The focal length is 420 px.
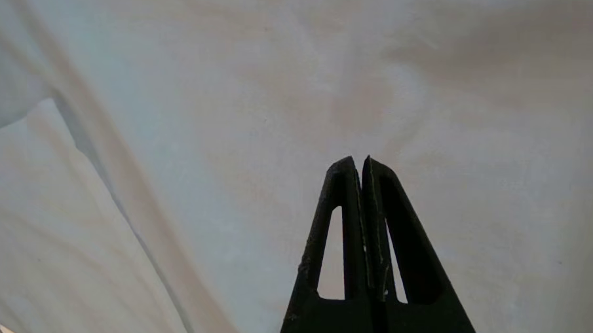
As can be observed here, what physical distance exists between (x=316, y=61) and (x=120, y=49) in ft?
0.28

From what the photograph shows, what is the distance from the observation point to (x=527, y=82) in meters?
0.13

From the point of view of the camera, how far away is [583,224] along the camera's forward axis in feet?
0.41

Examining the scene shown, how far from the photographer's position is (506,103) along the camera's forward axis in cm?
13.0

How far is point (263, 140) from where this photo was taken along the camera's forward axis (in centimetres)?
16.6

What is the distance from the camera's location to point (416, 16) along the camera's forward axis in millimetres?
135

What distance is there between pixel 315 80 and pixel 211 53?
0.141ft

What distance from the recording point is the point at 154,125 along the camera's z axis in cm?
18.2

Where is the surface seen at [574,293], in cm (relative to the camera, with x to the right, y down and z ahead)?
(9.1, 4.1, 12.9)

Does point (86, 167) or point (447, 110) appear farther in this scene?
point (86, 167)

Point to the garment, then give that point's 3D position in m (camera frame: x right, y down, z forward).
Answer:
(294, 67), at (0.000, -0.036, 0.156)

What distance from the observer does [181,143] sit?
7.05 inches

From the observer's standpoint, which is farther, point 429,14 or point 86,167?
point 86,167

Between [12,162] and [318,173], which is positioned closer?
[318,173]

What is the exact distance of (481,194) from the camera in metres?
0.14

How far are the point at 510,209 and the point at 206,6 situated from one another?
131mm

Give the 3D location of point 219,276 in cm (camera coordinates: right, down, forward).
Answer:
(-3.3, 4.8, 18.5)

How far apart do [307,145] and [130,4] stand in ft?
0.30
